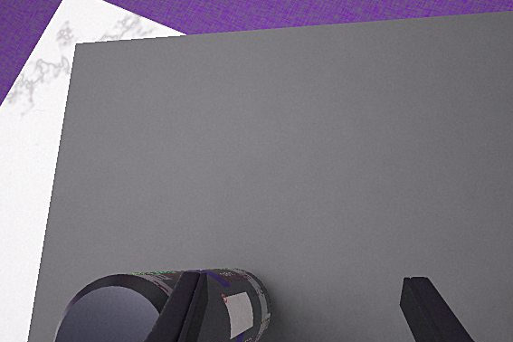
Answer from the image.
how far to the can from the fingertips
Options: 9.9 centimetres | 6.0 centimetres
6.0 centimetres
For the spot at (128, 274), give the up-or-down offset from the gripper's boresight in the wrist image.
up by 0.2 centimetres
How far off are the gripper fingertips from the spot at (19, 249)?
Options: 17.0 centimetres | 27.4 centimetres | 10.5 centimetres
27.4 centimetres
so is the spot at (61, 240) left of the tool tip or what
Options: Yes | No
Yes
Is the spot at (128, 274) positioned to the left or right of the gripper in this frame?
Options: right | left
left
